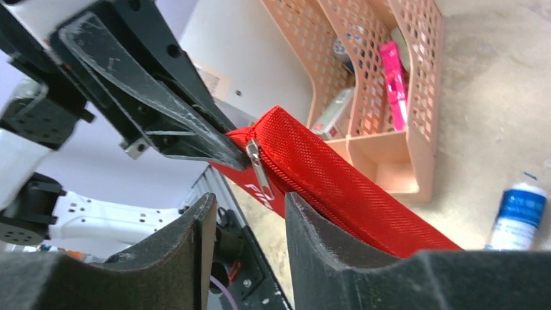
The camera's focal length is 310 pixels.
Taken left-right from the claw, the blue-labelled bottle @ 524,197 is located 278 mm to the right.
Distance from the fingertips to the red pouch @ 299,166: 29 mm.
